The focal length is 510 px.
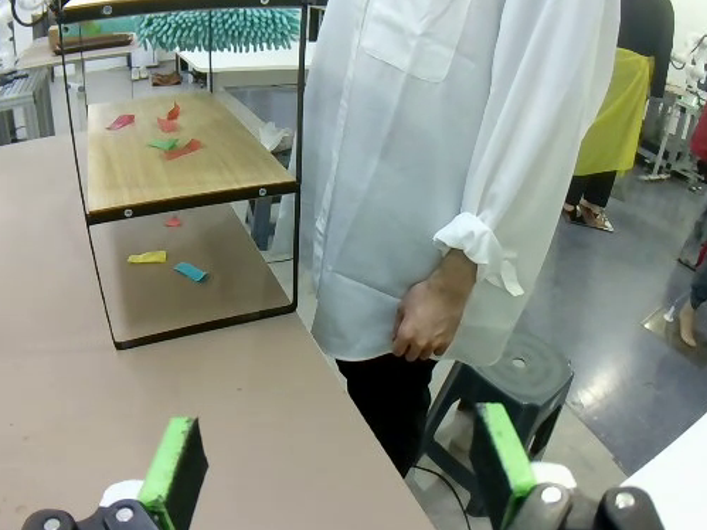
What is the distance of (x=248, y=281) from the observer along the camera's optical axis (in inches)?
24.64

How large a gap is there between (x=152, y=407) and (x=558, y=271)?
2258mm

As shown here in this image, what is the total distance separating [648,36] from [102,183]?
9.601ft

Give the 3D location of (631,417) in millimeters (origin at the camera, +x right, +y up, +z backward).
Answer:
(988, -526, -1567)

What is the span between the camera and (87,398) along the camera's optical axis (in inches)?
16.93

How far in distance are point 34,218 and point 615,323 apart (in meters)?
2.14

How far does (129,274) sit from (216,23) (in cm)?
33.7

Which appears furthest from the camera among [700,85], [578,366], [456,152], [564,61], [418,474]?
[700,85]

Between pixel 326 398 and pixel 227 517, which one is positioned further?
pixel 326 398

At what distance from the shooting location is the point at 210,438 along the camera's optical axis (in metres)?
0.42

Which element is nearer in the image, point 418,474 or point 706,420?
point 706,420

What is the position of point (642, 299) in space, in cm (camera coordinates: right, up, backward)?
(140.5, -15.9, -220.5)

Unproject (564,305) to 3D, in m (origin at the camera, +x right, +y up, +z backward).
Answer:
(0.930, -0.172, -2.115)

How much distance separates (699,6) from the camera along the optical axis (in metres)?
3.90

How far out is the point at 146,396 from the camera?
447mm

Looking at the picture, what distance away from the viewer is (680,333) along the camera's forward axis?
6.438ft

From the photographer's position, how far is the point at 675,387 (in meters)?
1.70

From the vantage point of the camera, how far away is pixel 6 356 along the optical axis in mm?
457

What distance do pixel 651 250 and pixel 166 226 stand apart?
278.9 cm

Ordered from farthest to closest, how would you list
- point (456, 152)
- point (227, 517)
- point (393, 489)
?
1. point (456, 152)
2. point (393, 489)
3. point (227, 517)

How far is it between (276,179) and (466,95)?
0.777 ft

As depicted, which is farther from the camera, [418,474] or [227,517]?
[418,474]

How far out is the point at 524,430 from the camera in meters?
1.12
